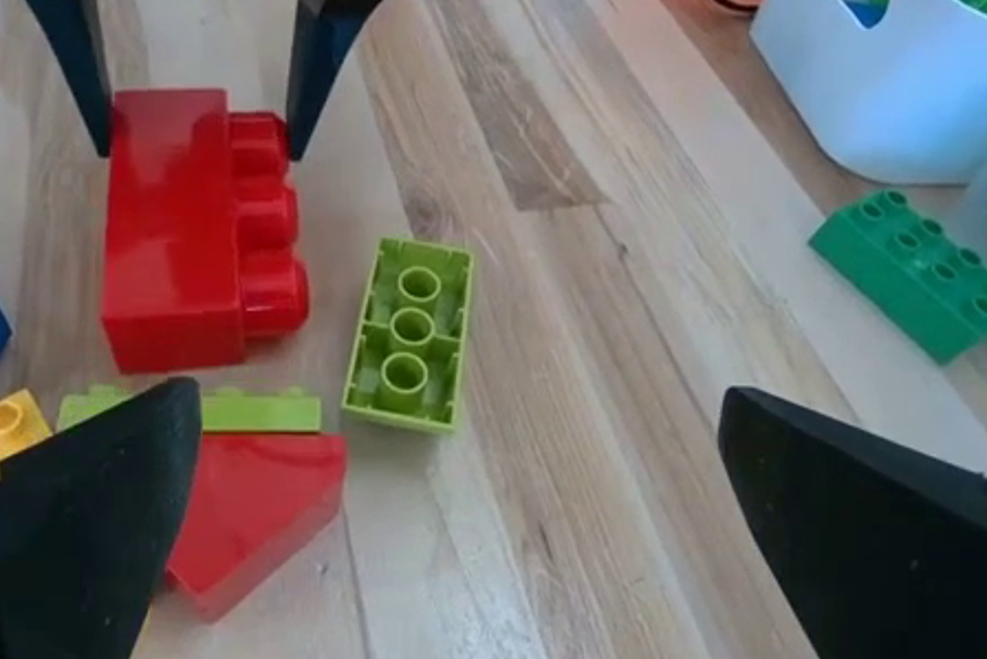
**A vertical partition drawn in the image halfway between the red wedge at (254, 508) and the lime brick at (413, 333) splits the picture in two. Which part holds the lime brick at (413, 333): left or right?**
right

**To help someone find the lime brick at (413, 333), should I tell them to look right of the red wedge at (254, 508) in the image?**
yes

